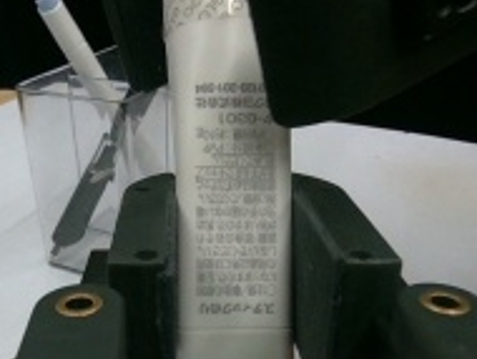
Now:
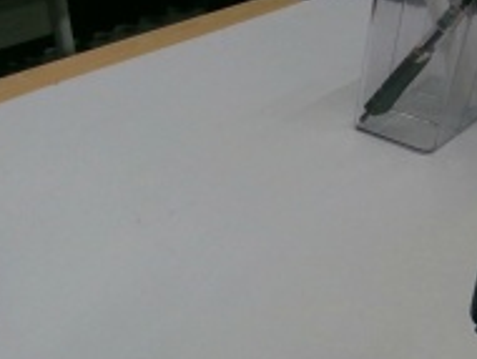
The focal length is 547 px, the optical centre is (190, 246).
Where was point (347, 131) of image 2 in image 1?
[41, 268]
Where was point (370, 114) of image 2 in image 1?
[60, 246]
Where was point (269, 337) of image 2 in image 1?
out of view
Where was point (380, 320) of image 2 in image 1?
out of view
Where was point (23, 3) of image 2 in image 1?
out of view
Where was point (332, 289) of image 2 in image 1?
out of view
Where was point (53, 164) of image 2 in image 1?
out of view
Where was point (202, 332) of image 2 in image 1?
out of view
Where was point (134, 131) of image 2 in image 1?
out of view
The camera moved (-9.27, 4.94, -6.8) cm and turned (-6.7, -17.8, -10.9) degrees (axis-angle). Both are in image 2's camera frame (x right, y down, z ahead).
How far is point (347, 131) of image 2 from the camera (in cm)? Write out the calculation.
Match in image 1: (41, 268)
Lens distortion: small
Corrected for the turn = (41, 268) rotated by (6.7, 17.8, 10.9) degrees = (218, 192)
Shift in x = 218 - 347 = -129 px
Pixels from centre = 218 - 190 = 28 px
Depth = (focal length * move right - pixels from centre * move ahead) / shift = (547 * (-9.27) - 28 * (-6.8)) / (-129) = (-5070.69 - (-190.4)) / (-129) = -4880.29 / (-129) = 37.8 cm
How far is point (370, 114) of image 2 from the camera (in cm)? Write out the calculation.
Match in image 1: (60, 246)
Lens distortion: small
Corrected for the turn = (60, 246) rotated by (6.7, 17.8, 10.9) degrees = (240, 174)
Shift in x = 240 - 370 = -130 px
Pixels from centre = 240 - 190 = 50 px
Depth = (focal length * move right - pixels from centre * move ahead) / shift = (547 * (-9.27) - 50 * (-6.8)) / (-130) = (-5070.69 - (-340)) / (-130) = -4730.69 / (-130) = 36.4 cm
